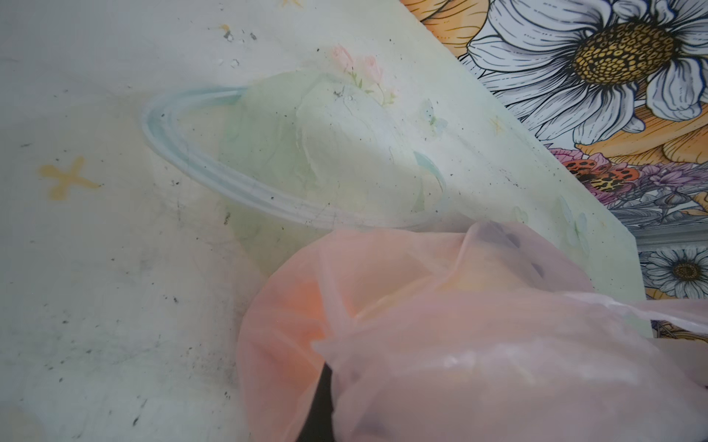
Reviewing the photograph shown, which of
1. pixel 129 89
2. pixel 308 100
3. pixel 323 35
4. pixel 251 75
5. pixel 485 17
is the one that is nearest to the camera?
pixel 129 89

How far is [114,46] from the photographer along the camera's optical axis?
154 millimetres

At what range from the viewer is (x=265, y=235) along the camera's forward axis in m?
0.175

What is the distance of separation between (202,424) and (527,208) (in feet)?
1.443

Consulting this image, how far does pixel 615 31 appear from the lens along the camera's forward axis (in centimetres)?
29.4

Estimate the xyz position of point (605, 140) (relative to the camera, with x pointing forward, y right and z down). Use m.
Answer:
(0.433, 0.454, -0.120)

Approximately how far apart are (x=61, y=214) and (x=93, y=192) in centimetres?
1.6

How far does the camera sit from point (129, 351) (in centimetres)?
12.9

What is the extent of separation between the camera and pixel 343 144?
0.745 feet

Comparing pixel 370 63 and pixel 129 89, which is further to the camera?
pixel 370 63

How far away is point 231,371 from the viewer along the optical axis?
14.8 centimetres

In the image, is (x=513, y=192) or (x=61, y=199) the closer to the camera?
(x=61, y=199)

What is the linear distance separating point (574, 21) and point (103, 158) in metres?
0.474

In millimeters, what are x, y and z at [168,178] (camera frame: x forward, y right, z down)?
(153, -110, -20)

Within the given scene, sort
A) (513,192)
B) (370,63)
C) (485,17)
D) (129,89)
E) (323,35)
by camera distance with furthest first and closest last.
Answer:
(513,192)
(485,17)
(370,63)
(323,35)
(129,89)

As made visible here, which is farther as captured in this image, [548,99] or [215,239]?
[548,99]

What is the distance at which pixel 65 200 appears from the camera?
128 mm

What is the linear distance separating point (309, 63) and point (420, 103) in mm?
141

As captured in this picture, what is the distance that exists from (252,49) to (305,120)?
66 mm

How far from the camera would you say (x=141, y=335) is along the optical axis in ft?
0.432

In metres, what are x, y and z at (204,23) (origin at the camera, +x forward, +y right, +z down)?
(0.185, -0.106, -0.134)

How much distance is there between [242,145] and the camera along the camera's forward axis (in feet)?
0.592

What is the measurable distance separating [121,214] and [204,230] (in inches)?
1.64
